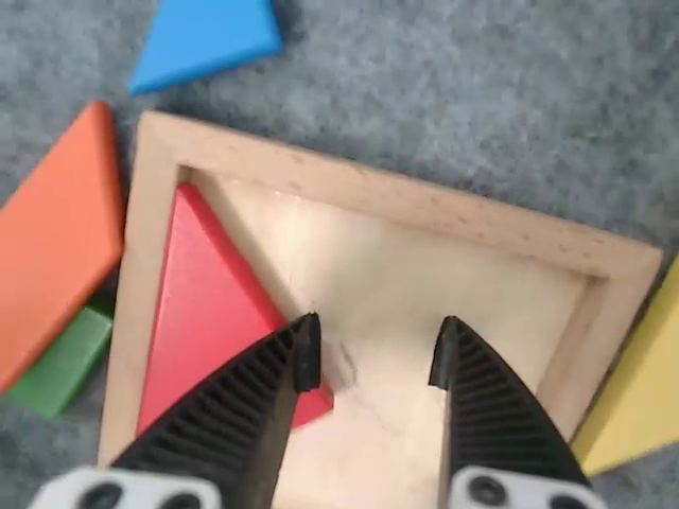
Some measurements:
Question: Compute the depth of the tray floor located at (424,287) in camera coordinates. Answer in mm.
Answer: 123 mm

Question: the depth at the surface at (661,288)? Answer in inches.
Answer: 4.7 in

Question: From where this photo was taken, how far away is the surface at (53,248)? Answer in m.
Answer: 0.109 m

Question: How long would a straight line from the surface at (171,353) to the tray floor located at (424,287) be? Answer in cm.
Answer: 6.7 cm

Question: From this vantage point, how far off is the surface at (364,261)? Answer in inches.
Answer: 4.8 in

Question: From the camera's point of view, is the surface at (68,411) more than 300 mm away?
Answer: no

